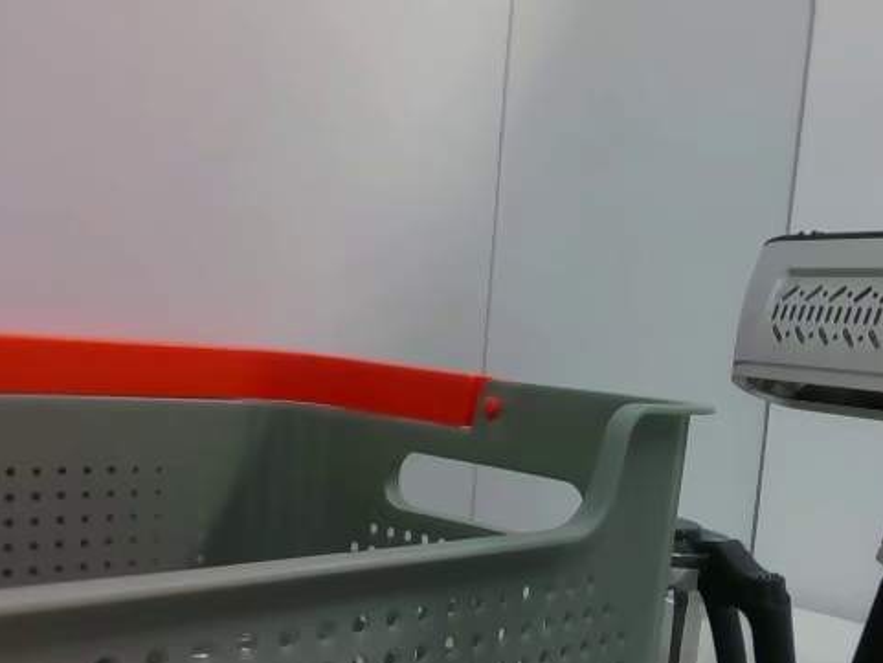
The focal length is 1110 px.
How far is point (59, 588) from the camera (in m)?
0.207
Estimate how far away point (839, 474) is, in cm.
94.3
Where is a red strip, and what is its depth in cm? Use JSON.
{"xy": [32, 366], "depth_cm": 44.8}
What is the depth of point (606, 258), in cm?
75.3
